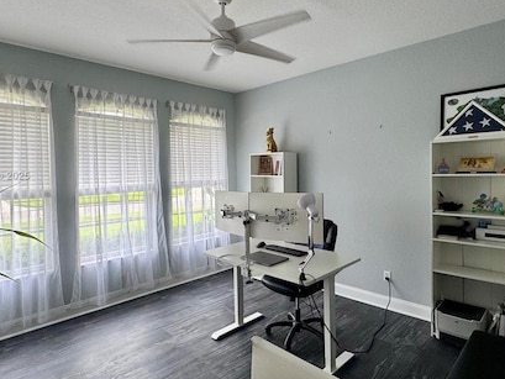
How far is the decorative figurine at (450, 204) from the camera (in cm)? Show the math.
Endpoints: (436, 191), (463, 206)
Real size ≈ 25.3 cm
Apparent size = √((463 - 436)² + (206 - 191)²) = 31 px
Focal length ≈ 310 px
Depth = focal length × real size / apparent size = 310 × 25.3 / 31 = 253.0 cm
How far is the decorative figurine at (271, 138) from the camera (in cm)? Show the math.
Endpoints: (269, 128), (273, 152)
Real size ≈ 31.4 cm
Apparent size = √((273 - 269)² + (152 - 128)²) = 24 px
Depth = focal length × real size / apparent size = 310 × 31.4 / 24 = 405.6 cm
